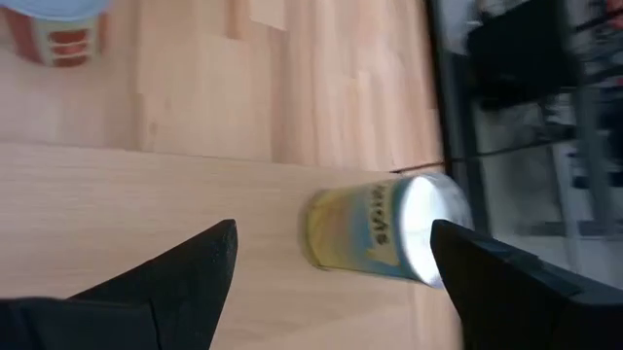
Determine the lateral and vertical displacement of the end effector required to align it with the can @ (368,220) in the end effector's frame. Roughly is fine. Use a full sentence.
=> Aligning the claw with the can @ (368,220) in the gripper's own frame takes 0.02 m to the right and 0.03 m down.
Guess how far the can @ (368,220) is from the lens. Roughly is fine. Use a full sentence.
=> Relative to the camera, the can @ (368,220) sits at a depth of 0.19 m.
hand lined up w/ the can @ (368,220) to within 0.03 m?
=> no
